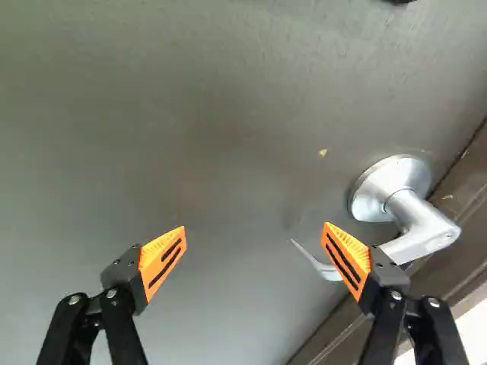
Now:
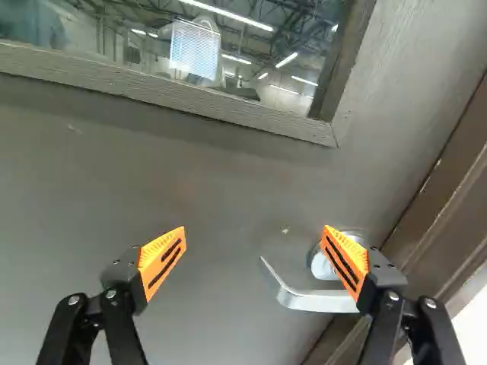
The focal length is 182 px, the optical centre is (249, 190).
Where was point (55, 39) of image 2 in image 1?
out of view
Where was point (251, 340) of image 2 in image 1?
[274, 294]
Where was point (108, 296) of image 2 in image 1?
on the gripper
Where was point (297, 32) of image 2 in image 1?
out of view
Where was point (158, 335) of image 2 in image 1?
[172, 288]
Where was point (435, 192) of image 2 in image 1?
out of view
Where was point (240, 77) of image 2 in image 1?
out of view
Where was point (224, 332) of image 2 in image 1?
[245, 285]
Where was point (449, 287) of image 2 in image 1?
out of view
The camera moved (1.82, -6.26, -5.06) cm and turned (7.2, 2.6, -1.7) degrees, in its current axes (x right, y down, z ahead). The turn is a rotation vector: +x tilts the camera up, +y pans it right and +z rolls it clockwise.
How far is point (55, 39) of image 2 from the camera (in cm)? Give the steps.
Same point in image 1: out of view, so can't triangulate
Estimated depth ≈ 13.4 cm
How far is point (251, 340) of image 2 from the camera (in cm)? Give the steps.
Same point in image 1: (274, 294)
Lens distortion: small
Corrected for the turn = (274, 294) rotated by (-7.2, -2.6, 1.7) degrees = (264, 327)
Disparity in x = 264 - 251 = 13 px
Pixels from centre = 264 - 249 = 15 px
Depth = (focal length * move right - pixels from centre * move ahead) / disparity = (182 * 1.82 - 15 * (-5.06)) / 13 = (331.24 - (-75.9)) / 13 = 407.14 / 13 = 31.3 cm
